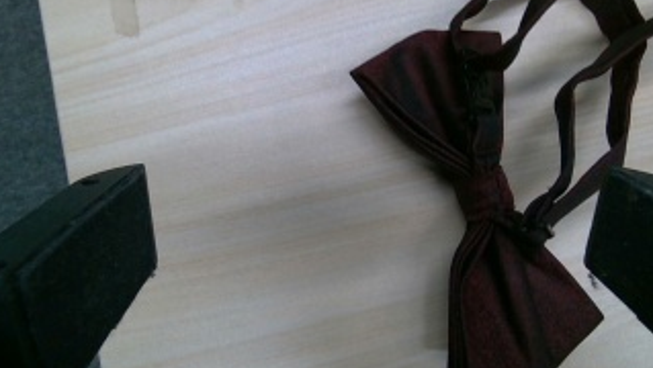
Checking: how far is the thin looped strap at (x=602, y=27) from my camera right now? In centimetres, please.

16.4 centimetres

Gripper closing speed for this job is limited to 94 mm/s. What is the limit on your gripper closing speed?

My gripper closing speed is limited to 94 mm/s.

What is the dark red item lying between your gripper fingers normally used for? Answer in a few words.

Wearing around the neck with formal clothes

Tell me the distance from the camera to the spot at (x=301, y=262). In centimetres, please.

15.9 centimetres

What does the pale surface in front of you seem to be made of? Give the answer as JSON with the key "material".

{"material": "wood"}

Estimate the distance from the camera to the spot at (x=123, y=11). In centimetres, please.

17.2 centimetres

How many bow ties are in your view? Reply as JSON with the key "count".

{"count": 1}

